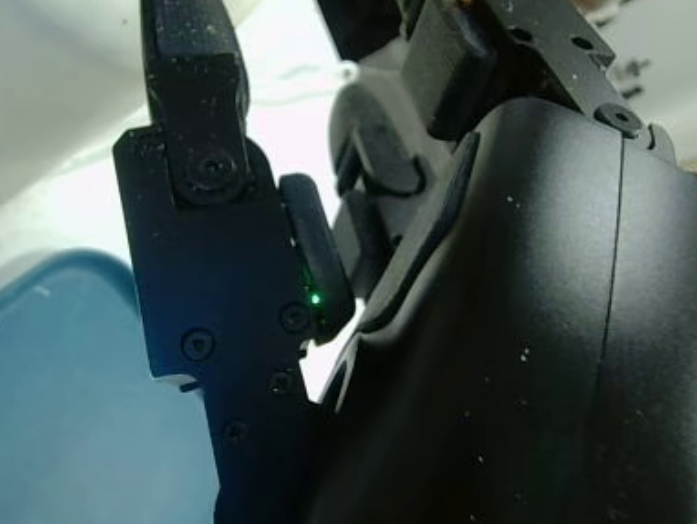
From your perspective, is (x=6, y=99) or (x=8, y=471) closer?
(x=6, y=99)

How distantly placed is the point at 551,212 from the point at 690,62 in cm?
381.6

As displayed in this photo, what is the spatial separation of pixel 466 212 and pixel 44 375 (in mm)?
208

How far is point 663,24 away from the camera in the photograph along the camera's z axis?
3.12 m

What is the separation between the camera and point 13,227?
0.23m

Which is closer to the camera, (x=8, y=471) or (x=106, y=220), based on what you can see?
(x=8, y=471)

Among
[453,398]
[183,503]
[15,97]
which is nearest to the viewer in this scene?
[453,398]

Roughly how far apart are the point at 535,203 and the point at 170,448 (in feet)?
0.77

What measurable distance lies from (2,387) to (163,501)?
87mm

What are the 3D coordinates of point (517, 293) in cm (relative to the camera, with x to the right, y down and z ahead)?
(1.9, 0.3, 6.1)

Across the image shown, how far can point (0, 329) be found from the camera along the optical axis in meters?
0.21

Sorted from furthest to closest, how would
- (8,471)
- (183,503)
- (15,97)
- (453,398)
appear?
(183,503), (8,471), (15,97), (453,398)

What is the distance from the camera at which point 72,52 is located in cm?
10.7

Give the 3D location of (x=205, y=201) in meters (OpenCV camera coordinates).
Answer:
(-0.020, -0.008, 0.076)

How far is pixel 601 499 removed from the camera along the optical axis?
0.184ft

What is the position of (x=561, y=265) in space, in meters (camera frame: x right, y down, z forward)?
(0.024, 0.000, 0.063)

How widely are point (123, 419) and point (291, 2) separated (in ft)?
1.26

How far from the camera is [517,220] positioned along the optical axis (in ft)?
0.21

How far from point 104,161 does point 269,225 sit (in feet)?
0.75

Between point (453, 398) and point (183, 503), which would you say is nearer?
point (453, 398)

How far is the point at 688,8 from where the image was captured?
10.036 ft

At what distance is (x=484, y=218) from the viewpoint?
6.5cm

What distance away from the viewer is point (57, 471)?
214mm
